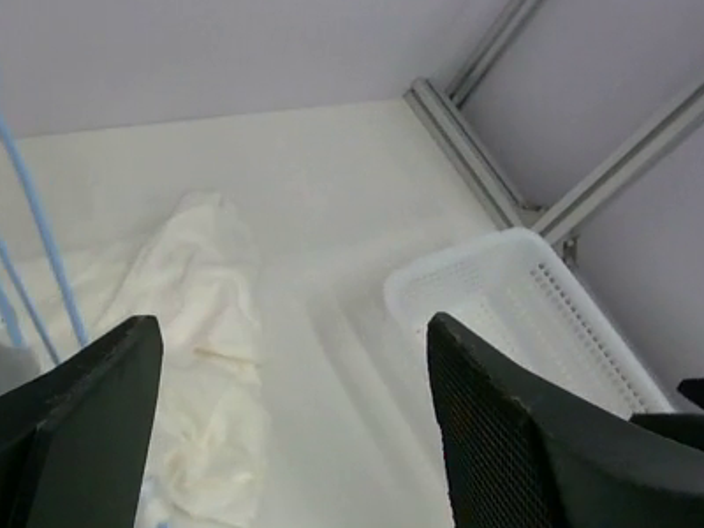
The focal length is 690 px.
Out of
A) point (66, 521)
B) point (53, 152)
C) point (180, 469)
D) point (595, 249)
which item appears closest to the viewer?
point (66, 521)

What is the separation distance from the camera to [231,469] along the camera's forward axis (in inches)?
25.60

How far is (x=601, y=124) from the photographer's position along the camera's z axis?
94.7cm

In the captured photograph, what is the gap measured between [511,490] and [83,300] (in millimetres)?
656

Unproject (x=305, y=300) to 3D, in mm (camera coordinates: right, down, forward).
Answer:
(-55, 41, 801)

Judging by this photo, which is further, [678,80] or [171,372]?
[678,80]

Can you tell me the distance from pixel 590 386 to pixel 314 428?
0.346 meters

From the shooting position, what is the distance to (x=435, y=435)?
2.554 feet

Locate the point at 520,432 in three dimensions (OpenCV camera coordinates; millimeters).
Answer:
(21, 21, 90)

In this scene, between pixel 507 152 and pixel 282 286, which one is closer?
pixel 282 286

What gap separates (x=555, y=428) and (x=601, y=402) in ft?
2.661

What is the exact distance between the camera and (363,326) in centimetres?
81.6

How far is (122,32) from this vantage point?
0.694 meters

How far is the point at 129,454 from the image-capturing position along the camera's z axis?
0.121 meters

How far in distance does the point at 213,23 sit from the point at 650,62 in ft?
1.762

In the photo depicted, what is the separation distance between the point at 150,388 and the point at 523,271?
2.576ft

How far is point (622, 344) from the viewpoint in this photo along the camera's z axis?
0.816 meters

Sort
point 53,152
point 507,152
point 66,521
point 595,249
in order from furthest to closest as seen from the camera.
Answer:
point 507,152, point 595,249, point 53,152, point 66,521

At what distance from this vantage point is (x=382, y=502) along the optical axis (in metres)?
0.709

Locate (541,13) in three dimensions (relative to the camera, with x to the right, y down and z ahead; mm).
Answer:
(265, -354, 985)

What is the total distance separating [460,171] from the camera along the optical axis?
103.9cm

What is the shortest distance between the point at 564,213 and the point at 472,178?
0.157 meters

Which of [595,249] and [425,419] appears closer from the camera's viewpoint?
[425,419]
